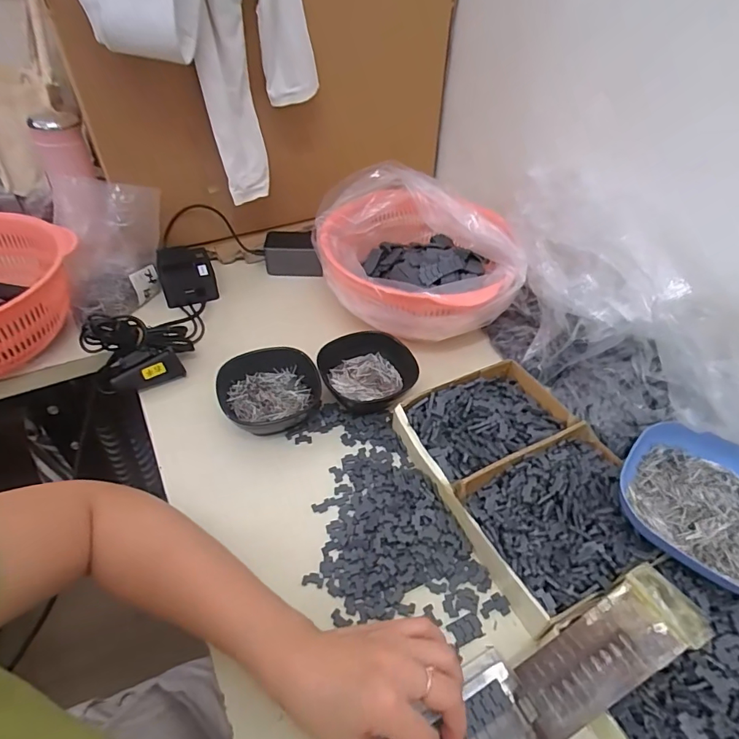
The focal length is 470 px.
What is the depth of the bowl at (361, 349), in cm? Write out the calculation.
Edge pixels: (317, 368), (419, 368)
Real span ≈ 11.9 cm
Span in pixels = 419 − 317 = 102 px
Depth = focal length × real span / span in pixels = 470 × 11.9 / 102 = 54.8 cm
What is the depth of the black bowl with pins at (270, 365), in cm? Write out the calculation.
Edge pixels: (215, 391), (322, 391)
Real span ≈ 12.0 cm
Span in pixels = 322 − 215 = 107 px
Depth = focal length × real span / span in pixels = 470 × 12.0 / 107 = 52.7 cm
